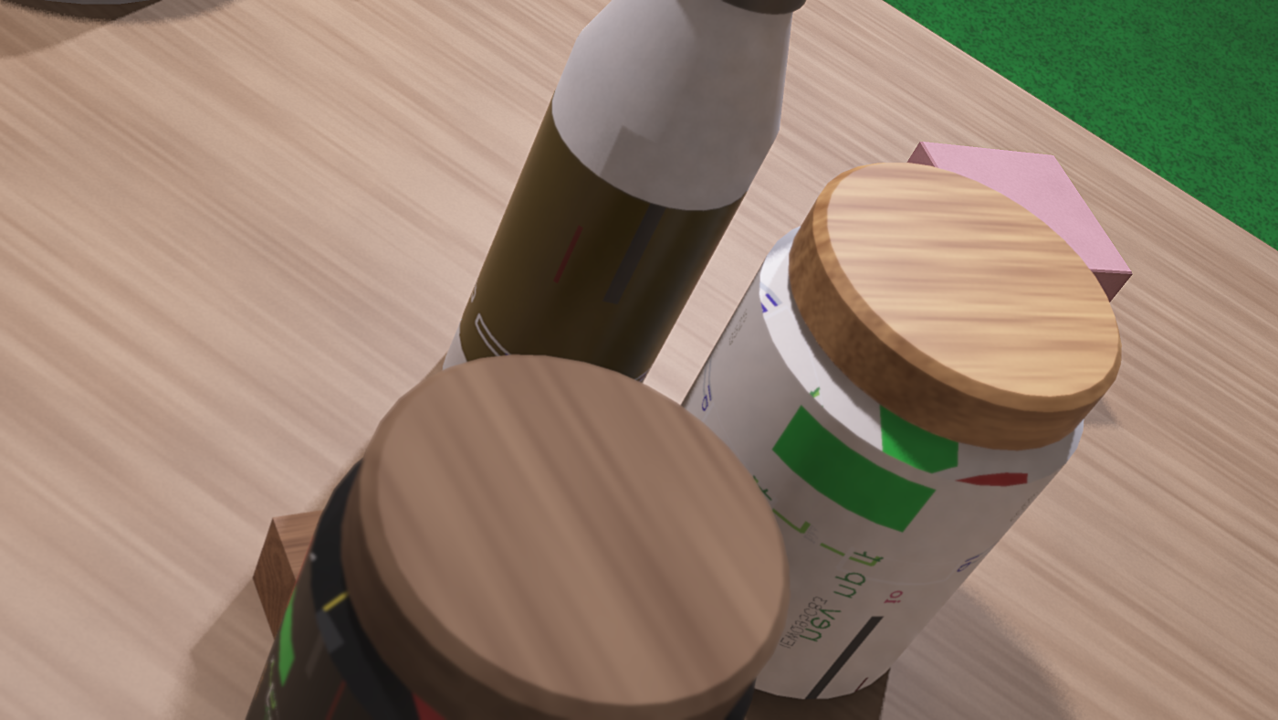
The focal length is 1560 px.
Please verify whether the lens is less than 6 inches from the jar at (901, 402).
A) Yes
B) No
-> B)
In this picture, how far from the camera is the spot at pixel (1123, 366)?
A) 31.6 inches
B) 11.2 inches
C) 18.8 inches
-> C)
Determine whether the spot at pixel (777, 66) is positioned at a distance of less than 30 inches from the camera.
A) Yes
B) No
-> A)
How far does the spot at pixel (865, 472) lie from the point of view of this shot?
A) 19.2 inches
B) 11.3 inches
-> B)
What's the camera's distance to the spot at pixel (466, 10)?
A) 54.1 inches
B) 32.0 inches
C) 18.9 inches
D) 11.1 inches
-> C)
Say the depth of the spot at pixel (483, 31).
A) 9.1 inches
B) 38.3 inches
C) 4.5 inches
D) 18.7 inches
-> D)
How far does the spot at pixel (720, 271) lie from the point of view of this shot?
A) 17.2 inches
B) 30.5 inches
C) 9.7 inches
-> A)
